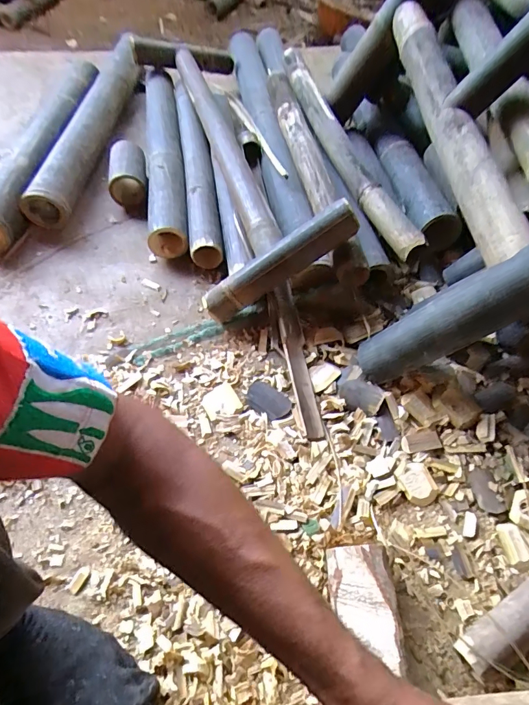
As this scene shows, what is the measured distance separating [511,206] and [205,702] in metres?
0.65

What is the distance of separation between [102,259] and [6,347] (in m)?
0.62

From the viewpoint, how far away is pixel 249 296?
2.155ft

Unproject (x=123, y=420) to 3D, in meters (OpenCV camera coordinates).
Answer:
(-0.090, 0.044, 0.262)

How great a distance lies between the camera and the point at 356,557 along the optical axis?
43.6 cm

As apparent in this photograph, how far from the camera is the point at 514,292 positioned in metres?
0.47

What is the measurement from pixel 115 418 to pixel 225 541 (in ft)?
0.34

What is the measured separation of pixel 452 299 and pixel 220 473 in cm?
37.6

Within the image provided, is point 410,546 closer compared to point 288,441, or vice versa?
point 410,546

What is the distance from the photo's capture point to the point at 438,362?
608 millimetres

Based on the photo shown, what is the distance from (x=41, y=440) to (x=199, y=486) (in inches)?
3.97

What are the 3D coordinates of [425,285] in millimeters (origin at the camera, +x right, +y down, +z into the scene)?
(281, -117, 720)

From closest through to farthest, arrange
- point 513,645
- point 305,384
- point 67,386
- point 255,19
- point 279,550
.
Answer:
point 67,386
point 279,550
point 513,645
point 305,384
point 255,19

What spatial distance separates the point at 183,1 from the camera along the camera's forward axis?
1577 mm

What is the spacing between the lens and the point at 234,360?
0.65 meters

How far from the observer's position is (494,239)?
1.625 ft

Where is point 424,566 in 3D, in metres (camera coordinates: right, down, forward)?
(0.193, 0.258, 0.483)

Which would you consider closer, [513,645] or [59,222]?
[513,645]

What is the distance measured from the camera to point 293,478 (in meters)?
0.54

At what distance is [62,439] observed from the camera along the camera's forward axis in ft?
0.75

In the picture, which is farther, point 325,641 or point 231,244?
point 231,244

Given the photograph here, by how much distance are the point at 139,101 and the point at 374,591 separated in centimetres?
124.1

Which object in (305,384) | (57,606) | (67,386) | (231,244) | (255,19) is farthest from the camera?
(255,19)
